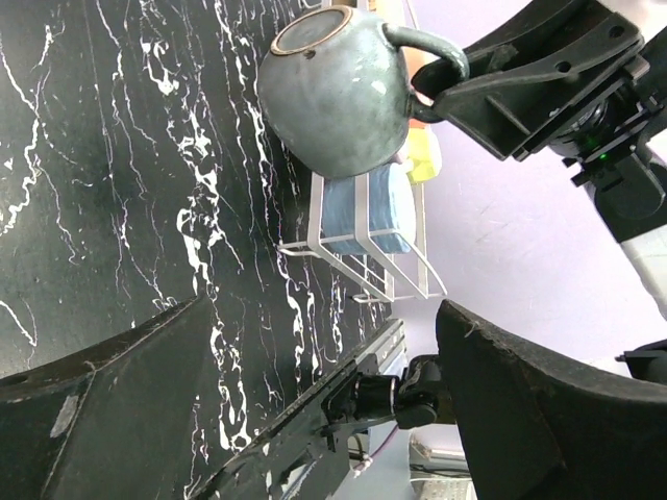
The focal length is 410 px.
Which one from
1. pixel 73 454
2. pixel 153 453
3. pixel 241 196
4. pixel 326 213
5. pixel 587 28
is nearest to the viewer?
pixel 73 454

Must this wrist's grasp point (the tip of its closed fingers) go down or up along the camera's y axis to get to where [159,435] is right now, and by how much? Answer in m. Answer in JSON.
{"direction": "down", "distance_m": 0.028}

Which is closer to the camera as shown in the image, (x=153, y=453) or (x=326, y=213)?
(x=153, y=453)

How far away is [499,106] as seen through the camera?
25.3 centimetres

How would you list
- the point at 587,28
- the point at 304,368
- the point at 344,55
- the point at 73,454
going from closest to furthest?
the point at 73,454, the point at 344,55, the point at 587,28, the point at 304,368

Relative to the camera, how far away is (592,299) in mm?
704

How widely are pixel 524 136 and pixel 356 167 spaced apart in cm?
11.3

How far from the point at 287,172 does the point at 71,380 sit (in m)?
0.437

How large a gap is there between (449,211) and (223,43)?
529 mm

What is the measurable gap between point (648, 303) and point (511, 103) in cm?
61.8

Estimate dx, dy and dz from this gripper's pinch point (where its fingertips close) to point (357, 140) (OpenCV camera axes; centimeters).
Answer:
(2.1, -8.7, 9.9)

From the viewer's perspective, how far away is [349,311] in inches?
24.56

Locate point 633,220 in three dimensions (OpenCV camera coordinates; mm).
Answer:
(255, -27, 335)

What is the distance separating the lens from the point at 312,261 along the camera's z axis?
20.68 inches

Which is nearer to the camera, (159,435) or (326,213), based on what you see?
(159,435)

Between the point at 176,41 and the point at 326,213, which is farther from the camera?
the point at 326,213

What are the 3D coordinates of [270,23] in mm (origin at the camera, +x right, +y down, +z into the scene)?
(-68, -281, 496)

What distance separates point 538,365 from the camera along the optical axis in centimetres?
8.4

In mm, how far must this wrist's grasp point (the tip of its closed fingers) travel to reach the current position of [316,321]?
376

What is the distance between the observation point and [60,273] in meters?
0.233

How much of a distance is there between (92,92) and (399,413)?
1.552 ft

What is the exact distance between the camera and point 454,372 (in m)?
0.122

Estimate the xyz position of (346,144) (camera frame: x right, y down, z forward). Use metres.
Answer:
(0.013, -0.067, 0.251)

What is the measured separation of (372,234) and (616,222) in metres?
0.209

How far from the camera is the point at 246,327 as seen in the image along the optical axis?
38.6cm

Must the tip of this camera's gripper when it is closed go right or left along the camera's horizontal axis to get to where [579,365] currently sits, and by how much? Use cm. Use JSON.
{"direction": "right", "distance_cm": 5.5}

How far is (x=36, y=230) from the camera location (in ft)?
0.733
